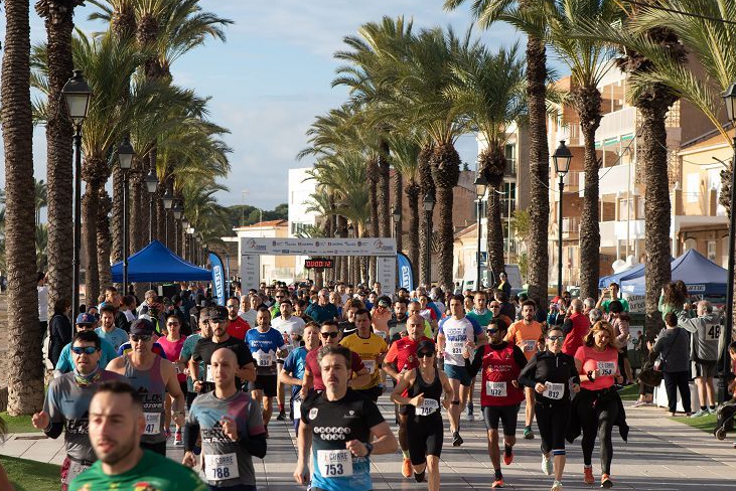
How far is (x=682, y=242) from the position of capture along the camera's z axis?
53559mm

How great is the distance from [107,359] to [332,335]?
2.20 meters

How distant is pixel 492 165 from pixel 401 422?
26096 mm

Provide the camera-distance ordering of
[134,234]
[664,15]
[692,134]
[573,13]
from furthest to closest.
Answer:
[692,134] > [134,234] > [573,13] > [664,15]

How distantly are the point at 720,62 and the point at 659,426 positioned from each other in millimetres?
6255

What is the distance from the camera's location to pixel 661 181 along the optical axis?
2386 cm

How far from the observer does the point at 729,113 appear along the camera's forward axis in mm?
17658

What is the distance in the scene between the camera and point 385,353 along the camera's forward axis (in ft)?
46.3

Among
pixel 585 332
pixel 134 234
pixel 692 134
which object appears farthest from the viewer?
pixel 692 134

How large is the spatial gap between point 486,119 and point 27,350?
22.9m

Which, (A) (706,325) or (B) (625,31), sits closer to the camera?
(A) (706,325)

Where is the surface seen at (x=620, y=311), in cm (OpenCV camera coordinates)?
(433, 113, 2044)

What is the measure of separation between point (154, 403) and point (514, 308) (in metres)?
17.4

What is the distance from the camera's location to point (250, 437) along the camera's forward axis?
25.2ft

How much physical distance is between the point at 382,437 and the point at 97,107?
84.6 feet

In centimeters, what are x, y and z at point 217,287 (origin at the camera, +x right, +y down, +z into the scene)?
(-478, 133, 3778)

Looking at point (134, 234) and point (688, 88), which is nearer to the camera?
point (688, 88)

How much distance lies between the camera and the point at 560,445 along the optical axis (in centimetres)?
1243

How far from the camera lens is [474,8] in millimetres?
30997

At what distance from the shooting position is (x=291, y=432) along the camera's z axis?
17307 millimetres

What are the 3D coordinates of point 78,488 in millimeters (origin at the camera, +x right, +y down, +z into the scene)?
(-1017, 853, 4138)

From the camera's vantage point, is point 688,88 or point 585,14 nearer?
point 688,88

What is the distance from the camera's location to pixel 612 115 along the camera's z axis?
59.9 meters
